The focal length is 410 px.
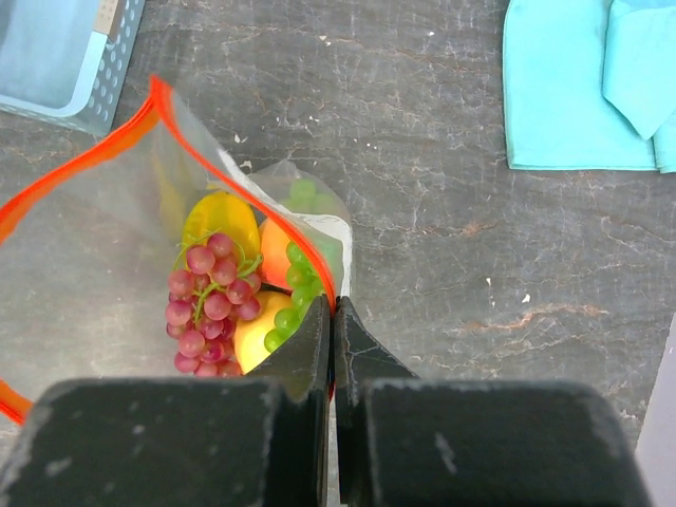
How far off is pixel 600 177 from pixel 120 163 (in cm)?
48.6

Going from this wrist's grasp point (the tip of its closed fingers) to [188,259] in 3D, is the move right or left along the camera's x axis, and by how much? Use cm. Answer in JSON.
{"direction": "left", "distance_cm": 10.1}

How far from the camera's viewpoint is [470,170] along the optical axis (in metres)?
0.420

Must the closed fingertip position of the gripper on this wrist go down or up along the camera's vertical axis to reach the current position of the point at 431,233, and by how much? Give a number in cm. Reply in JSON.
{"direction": "up", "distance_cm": 3.8}

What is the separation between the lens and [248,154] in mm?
382

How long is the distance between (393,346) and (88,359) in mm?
279

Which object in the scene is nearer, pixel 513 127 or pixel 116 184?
pixel 116 184

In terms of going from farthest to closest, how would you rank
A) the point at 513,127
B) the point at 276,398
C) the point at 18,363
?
the point at 513,127, the point at 18,363, the point at 276,398

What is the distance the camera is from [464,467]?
3.0 cm

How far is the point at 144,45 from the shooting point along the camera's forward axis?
0.366 metres

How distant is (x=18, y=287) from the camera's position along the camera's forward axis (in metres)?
0.350

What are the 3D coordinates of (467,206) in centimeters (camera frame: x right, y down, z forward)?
(13.2, -4.9, 41.9)

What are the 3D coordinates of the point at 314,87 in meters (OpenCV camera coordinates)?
(-0.022, -0.160, 0.392)

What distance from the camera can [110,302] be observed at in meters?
0.363

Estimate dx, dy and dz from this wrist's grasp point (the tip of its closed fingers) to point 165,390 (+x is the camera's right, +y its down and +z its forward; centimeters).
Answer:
(-1.2, -0.6, -11.6)

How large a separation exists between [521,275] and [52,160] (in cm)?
45.8

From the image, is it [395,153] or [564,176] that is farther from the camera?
[564,176]

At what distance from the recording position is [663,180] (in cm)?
45.9

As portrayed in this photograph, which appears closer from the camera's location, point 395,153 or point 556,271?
point 395,153

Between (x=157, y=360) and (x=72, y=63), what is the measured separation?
0.270m

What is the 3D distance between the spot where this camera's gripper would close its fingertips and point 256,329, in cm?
15.8

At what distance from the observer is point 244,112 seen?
382 mm

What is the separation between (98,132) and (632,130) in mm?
534

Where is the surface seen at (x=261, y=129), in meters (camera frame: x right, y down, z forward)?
(-0.071, -0.117, 0.384)

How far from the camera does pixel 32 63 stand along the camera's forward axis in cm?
34.9

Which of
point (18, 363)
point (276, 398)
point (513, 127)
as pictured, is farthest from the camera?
point (513, 127)

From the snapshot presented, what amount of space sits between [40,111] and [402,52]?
0.314 m
